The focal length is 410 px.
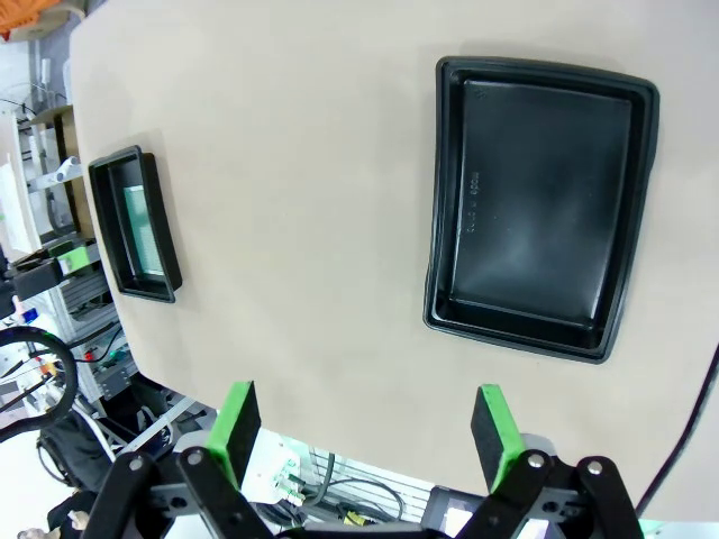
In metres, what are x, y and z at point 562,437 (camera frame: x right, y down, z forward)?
(0.184, 0.142, 0.314)

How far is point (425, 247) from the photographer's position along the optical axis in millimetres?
309

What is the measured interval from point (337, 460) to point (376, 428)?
33.1cm

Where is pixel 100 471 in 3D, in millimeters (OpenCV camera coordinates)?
(-1098, 807, 1324)

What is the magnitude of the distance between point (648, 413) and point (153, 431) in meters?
2.002

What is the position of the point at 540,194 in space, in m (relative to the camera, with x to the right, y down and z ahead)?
(0.124, -0.059, 0.251)

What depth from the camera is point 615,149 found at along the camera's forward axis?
0.215m

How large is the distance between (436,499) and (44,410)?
2.213 m

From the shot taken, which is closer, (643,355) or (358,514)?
(643,355)

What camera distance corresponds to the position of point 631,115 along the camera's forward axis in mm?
199

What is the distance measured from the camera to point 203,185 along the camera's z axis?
1.282 ft

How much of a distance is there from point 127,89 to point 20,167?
3.356 feet

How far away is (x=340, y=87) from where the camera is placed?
0.940ft

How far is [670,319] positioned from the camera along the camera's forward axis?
0.773ft

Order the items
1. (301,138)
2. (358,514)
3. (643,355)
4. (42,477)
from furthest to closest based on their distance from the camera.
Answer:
(42,477), (358,514), (301,138), (643,355)

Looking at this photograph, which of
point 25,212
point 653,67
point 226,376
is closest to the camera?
point 653,67

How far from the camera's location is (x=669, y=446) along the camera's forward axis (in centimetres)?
26.5

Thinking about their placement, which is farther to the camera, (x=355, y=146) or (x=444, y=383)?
(x=444, y=383)

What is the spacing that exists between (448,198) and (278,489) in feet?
2.218

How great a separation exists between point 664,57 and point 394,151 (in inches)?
8.25

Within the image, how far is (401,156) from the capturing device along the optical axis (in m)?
0.288

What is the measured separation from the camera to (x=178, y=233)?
43.7 cm
